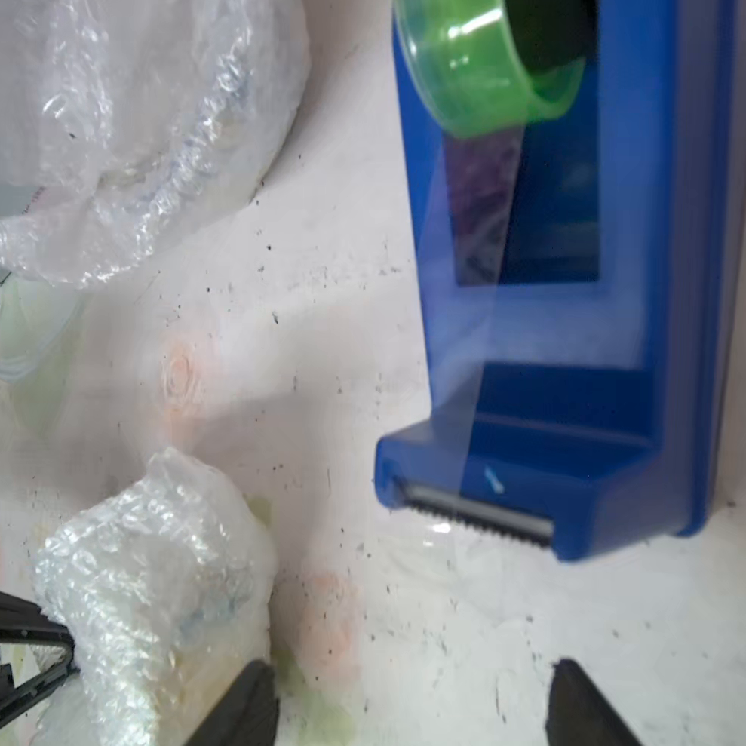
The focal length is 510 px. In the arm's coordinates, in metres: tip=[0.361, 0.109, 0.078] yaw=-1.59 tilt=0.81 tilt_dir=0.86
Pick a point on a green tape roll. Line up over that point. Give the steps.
Green tape roll: at (471, 45)
Where the gripper would land: (560, 579)
Error right in the image ≈ 0.015 m (measured in the arm's xy plane; from this camera angle, the point appears left of the landing spot)
Error up in the image ≈ 0.102 m
Image right, in the arm's axes = (cos(yaw), sin(yaw)) = (cos(-1.59), sin(-1.59)) = (-0.019, -1.000)
Image up, in the arm's axes = (-sin(yaw), cos(yaw)) = (1.000, -0.019)
Move = error right · image right + error up · image up = 0.015 · (-0.019, -1.000) + 0.102 · (1.000, -0.019) = (0.102, -0.017) m
New position = tip + move = (0.361, 0.109) + (0.102, -0.017) = (0.463, 0.092) m
Length of the move = √(0.102² + (-0.017)²) = 0.103 m
Lined up already (within 0.02 m)? 0.103 ≥ 0.02, so no
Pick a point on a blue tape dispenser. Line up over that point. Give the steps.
Blue tape dispenser: at (584, 328)
Where the gripper would land: (560, 579)
Error right in the image ≈ 0.026 m
Error up in the image ≈ 0.061 m
Image right, in the arm's axes = (cos(yaw), sin(yaw)) = (cos(-1.59), sin(-1.59)) = (-0.019, -1.000)
Image up, in the arm's axes = (-sin(yaw), cos(yaw)) = (1.000, -0.019)
Move = error right · image right + error up · image up = 0.026 · (-0.019, -1.000) + 0.061 · (1.000, -0.019) = (0.061, -0.027) m
New position = tip + move = (0.361, 0.109) + (0.061, -0.027) = (0.422, 0.082) m
Length of the move = √(0.061² + (-0.027)²) = 0.067 m
Lined up already (within 0.02 m)? 0.067 ≥ 0.02, so no
